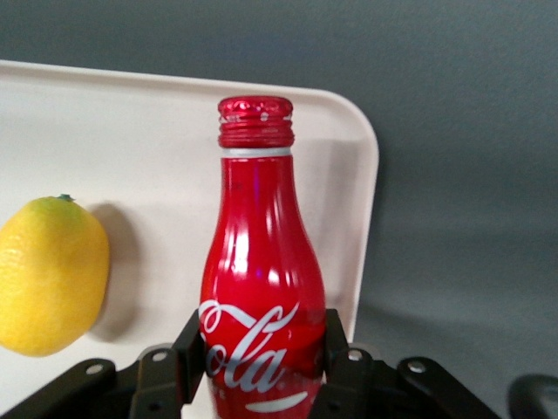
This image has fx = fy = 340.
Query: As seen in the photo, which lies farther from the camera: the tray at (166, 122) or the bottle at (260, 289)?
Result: The tray is more distant.
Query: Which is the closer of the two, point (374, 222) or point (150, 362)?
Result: Point (150, 362) is nearer.
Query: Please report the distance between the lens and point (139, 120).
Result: It's 0.200 m away.
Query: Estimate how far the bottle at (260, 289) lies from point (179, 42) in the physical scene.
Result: approx 0.163 m
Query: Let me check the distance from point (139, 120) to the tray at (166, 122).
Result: Roughly 0.017 m in a straight line.
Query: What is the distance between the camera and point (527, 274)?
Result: It's 0.182 m away.
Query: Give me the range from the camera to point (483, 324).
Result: Roughly 0.184 m from the viewpoint.
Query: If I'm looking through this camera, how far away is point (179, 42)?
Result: Somewhere near 0.198 m.
